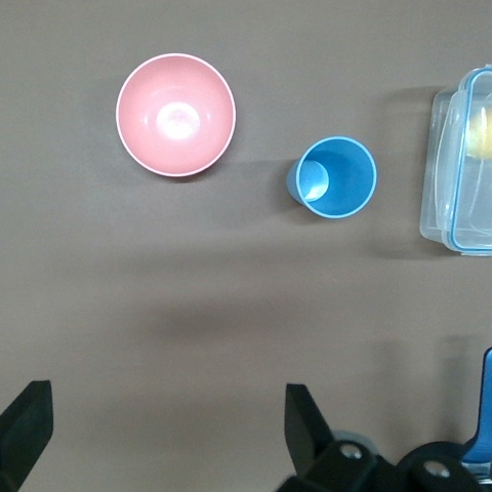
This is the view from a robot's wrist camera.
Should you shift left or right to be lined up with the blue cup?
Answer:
Right.
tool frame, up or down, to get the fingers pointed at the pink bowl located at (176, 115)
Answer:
Up.
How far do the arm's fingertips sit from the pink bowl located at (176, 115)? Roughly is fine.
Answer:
391 millimetres.
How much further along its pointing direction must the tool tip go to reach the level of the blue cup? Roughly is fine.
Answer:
346 millimetres.
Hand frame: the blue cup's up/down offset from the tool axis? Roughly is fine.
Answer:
Up by 105 millimetres.
